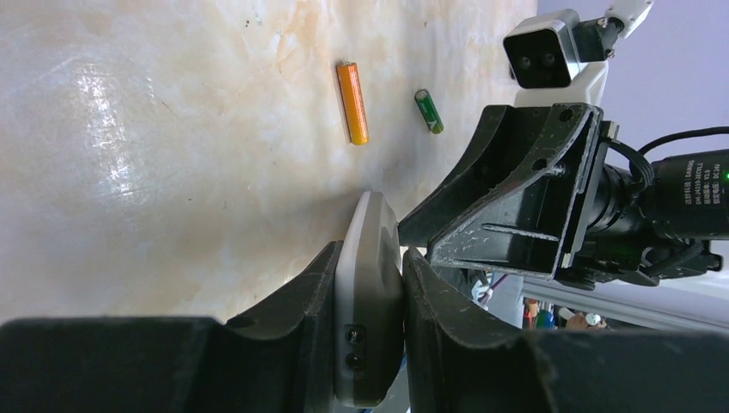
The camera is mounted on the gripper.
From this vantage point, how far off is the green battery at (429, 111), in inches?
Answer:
I'd estimate 11.0 in.
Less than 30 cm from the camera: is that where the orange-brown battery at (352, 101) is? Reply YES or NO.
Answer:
YES
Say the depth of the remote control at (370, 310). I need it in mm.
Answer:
It's about 104 mm away.
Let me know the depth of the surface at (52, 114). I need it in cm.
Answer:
About 9.7 cm from the camera.
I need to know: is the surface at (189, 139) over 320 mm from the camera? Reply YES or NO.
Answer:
NO
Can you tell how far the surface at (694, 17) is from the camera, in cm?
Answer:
I'd estimate 53.7 cm.
